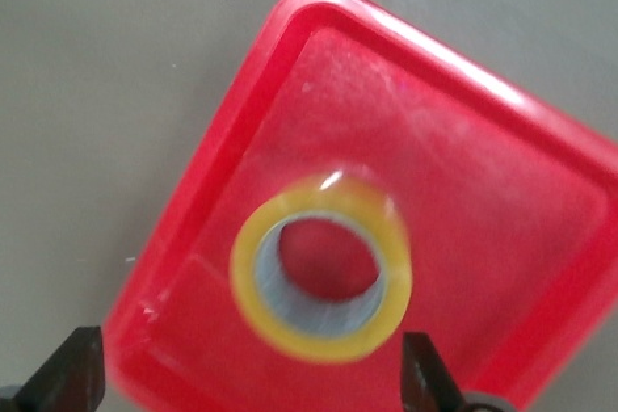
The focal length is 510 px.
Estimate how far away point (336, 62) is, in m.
0.334
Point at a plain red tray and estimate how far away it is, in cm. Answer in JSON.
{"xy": [537, 221], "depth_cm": 32.1}
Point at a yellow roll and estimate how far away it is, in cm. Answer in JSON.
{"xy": [361, 323], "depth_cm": 32.3}
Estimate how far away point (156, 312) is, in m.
0.393
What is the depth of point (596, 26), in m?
0.298
